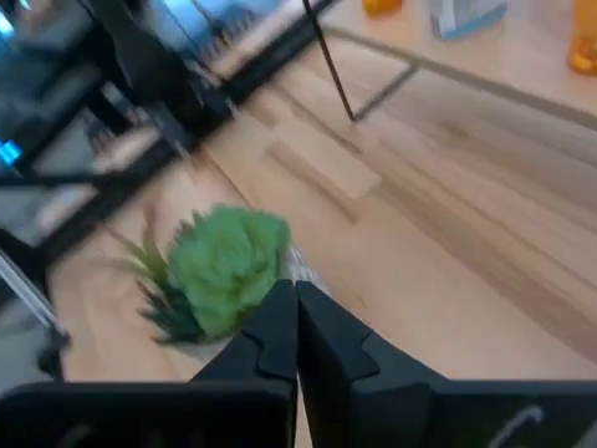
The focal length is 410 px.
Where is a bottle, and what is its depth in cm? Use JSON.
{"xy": [470, 23], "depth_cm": 30.8}
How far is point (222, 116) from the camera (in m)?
0.662
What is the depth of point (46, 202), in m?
0.749
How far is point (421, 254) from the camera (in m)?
0.394
